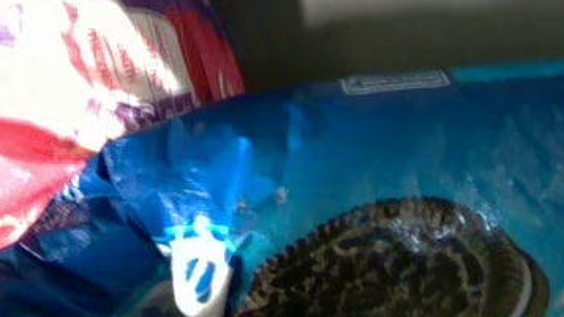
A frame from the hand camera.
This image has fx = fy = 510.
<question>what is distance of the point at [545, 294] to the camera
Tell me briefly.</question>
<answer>About 7.1 cm from the camera.</answer>
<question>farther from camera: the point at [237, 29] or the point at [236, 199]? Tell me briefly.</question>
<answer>The point at [237, 29], I'd say.</answer>
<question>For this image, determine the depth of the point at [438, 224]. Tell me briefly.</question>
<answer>Somewhere near 6.8 cm.</answer>
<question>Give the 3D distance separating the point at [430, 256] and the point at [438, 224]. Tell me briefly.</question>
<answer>It comes to 0.4 cm.</answer>
